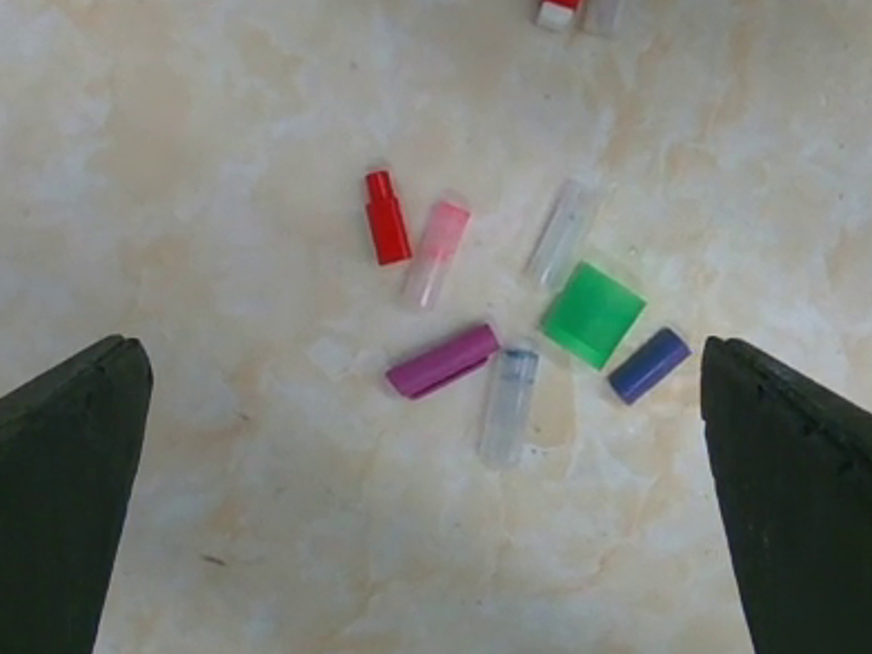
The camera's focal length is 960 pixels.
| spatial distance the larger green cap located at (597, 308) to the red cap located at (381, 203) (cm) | 8.6 |
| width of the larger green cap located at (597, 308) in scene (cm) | 2.7 |
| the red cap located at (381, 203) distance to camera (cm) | 34.7 |
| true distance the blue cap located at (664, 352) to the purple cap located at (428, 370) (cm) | 8.5 |
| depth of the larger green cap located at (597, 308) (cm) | 34.2 |
